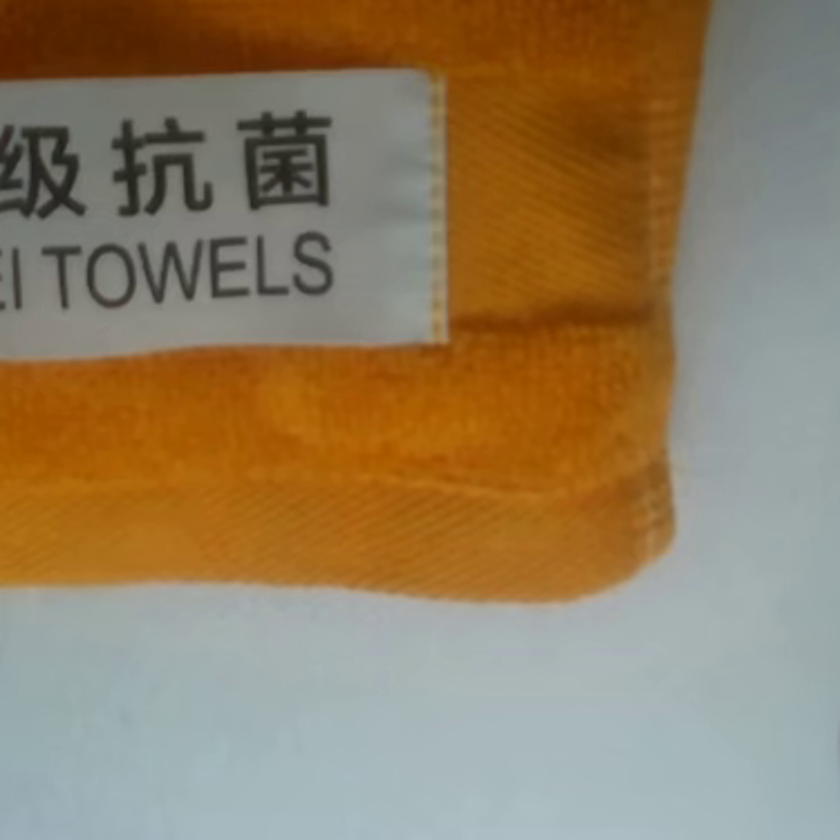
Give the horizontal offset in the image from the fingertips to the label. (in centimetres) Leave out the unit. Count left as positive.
3.1
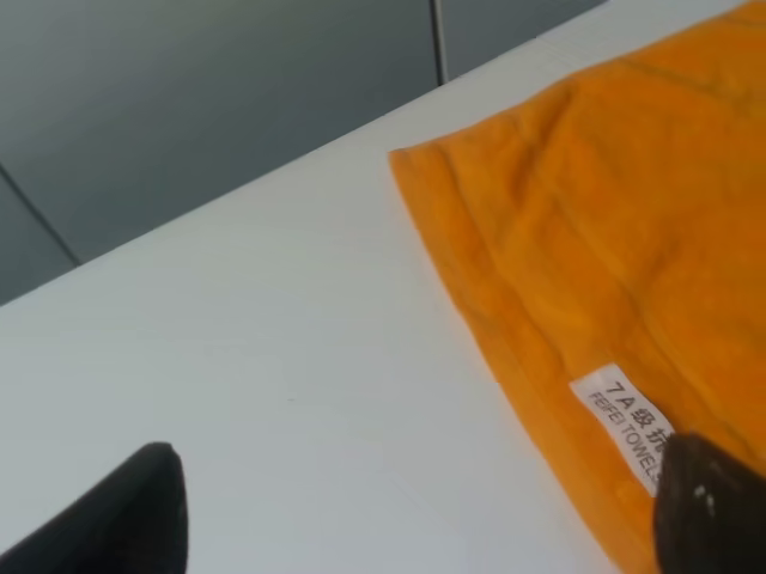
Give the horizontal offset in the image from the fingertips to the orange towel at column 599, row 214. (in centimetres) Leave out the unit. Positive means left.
-13.1
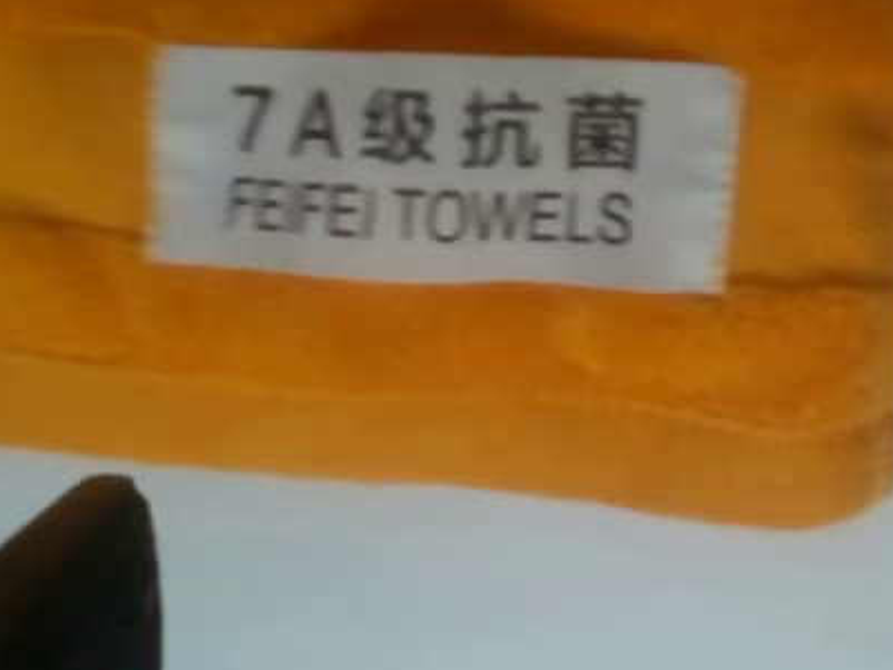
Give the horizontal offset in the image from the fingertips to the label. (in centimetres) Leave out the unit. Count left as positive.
1.6
